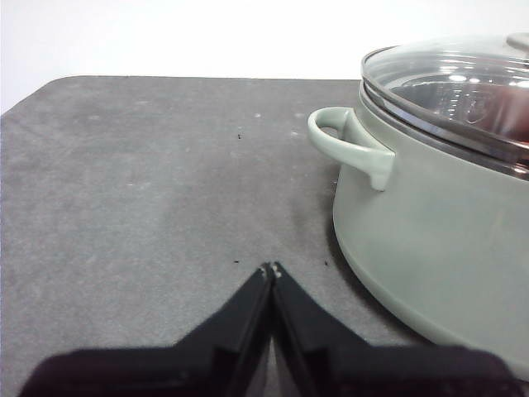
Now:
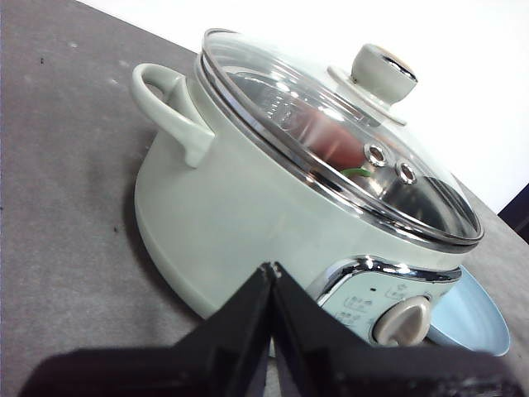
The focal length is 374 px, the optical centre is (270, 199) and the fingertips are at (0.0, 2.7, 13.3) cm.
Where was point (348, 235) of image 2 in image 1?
out of view
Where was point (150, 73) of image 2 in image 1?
[322, 117]
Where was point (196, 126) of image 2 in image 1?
[374, 151]
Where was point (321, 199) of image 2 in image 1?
out of view
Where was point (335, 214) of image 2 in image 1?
out of view
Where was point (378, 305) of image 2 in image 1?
out of view
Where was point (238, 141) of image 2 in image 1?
[421, 152]
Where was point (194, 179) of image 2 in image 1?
[385, 201]
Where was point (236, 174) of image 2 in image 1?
[428, 186]
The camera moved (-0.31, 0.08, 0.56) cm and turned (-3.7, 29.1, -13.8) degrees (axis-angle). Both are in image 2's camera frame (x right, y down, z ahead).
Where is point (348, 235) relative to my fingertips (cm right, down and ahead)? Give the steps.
In image 1: out of view, so can't triangulate
Depth ≈ 18.8 cm
Right of the camera = (x - centre x) × depth / focal length = (348 - 270) × 18.8 / 374 = 3.9 cm
Down from the camera = (y - centre y) × depth / focal length = (235 - 199) × 18.8 / 374 = 1.8 cm
Offset = (right, down, depth) - fingertips = (3.9, 1.8, 18.8) - (0.0, 2.7, 13.3) = (3.9, -0.9, 5.5) cm
Would closing now pinch that exact spot? no
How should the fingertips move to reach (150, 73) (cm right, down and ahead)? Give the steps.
In image 1: (322, 117)
Lens distortion: small
Without the rotation = (322, 117) rotated by (3.7, -29.1, 13.8) degrees = (150, 78)
Shift in y = 78 - 73 = 5 px, too small to triangulate
Depth ≈ 22.5 cm
Right of the camera = (x - centre x) × depth / focal length = (150 - 270) × 22.5 / 374 = -7.2 cm
Down from the camera = (y - centre y) × depth / focal length = (73 - 199) × 22.5 / 374 = -7.6 cm
Offset = (right, down, depth) - fingertips = (-7.2, -7.6, 22.5) - (0.0, 2.7, 13.3) = (-7.2, -10.3, 9.2) cm
Would closing now pinch that exact spot? no
